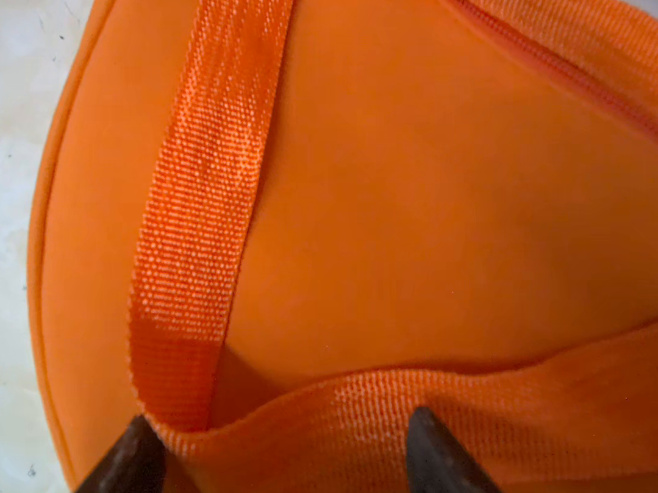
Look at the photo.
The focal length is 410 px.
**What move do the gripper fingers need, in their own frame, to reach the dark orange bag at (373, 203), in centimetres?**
2.4 centimetres right / 3.7 centimetres up / 3.9 centimetres forward

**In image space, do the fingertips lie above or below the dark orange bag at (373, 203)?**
below

